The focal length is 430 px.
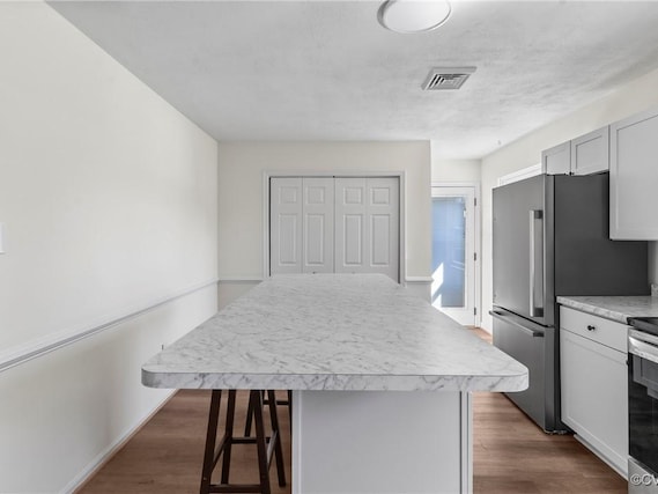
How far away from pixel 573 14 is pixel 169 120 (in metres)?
2.87

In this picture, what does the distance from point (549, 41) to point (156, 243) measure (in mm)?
2871

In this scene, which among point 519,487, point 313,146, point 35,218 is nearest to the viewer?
point 35,218

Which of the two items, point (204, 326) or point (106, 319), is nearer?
point (204, 326)

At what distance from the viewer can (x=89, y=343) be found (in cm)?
232

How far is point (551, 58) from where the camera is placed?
252 centimetres

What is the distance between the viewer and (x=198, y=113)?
3.74 meters

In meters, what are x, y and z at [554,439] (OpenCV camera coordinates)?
(1.48, 1.26, 2.77)

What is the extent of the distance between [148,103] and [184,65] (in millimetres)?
592

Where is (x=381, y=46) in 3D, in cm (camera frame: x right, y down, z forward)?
(29, -112, 238)

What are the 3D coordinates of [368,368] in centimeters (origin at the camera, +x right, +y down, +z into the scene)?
(9, 27, 95)

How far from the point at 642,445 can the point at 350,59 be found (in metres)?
2.53

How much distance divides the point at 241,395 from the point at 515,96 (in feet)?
10.6

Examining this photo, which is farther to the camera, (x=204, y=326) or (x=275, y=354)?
(x=204, y=326)

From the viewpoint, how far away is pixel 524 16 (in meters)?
2.04

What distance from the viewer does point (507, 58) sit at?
2.52 m

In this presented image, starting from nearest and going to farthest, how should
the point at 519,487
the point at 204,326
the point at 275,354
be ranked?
the point at 275,354 < the point at 204,326 < the point at 519,487

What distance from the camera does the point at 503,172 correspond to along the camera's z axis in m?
5.09

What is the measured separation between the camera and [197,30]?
2.20 meters

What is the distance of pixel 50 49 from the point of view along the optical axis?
2.00 metres

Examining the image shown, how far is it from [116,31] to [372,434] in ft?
7.58

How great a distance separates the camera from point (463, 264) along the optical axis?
599 cm

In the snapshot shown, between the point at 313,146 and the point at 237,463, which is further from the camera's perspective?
the point at 313,146
